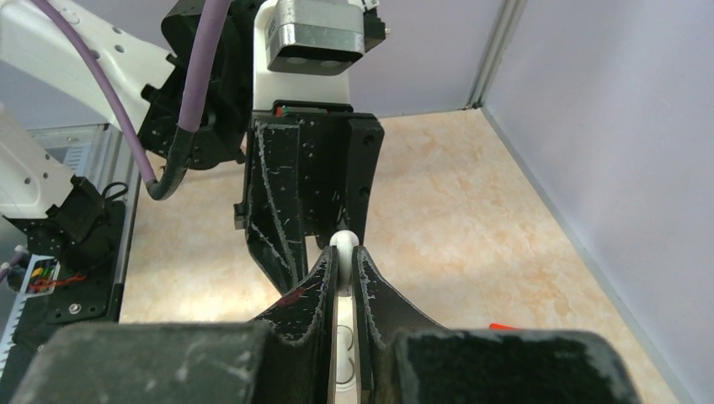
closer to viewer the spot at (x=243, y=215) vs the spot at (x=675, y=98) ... the spot at (x=243, y=215)
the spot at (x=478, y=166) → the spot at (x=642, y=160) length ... 264 mm
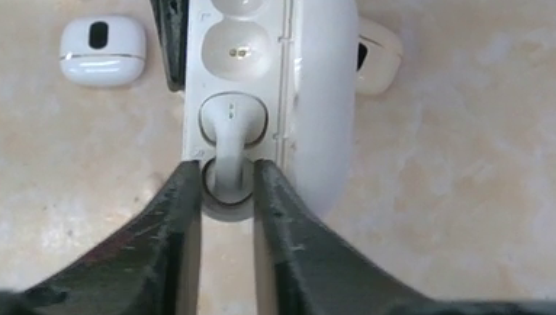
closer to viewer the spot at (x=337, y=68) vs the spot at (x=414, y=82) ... the spot at (x=337, y=68)
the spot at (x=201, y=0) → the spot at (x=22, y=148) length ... 288 mm
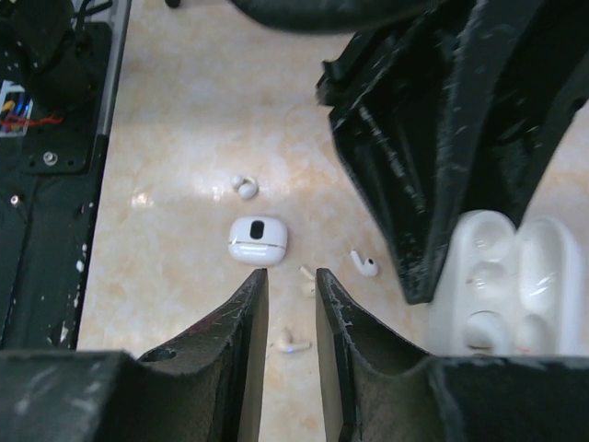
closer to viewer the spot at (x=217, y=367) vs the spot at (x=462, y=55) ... the spot at (x=217, y=367)
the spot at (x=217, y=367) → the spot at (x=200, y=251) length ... 332 mm
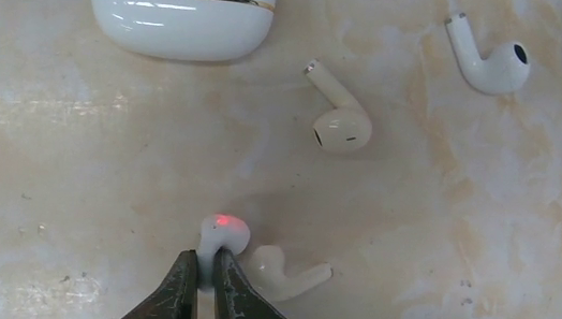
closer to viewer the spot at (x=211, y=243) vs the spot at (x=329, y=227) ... the spot at (x=211, y=243)
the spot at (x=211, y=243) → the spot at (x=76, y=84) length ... 67 mm
